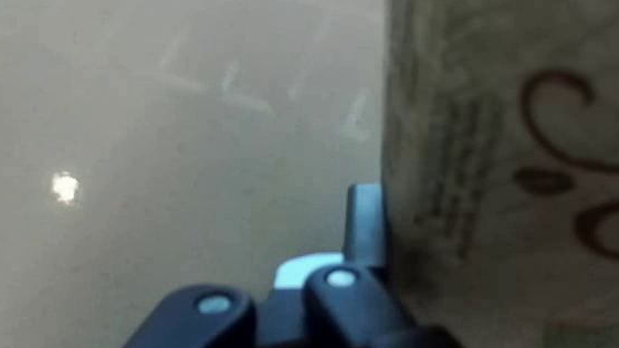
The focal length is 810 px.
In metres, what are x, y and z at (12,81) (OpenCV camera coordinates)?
(-0.074, -0.023, 0.209)

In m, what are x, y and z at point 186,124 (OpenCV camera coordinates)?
(-0.030, -0.013, 0.205)

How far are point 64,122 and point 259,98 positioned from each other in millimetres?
48

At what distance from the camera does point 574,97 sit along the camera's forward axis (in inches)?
3.32

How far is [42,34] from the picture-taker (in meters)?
0.22

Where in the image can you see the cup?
(606, 97)

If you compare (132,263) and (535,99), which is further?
(132,263)

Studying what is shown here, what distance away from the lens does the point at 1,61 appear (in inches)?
8.38

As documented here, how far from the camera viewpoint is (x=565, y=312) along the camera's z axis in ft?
0.41

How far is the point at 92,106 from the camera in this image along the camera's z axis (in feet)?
0.68

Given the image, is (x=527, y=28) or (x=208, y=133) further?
(x=208, y=133)

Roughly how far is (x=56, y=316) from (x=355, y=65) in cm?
10.0

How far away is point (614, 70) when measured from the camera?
0.258 ft

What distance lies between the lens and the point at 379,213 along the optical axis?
0.15 metres

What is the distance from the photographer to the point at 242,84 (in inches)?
8.44

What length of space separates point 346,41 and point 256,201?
60mm

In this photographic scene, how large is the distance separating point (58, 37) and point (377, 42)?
8.6 cm
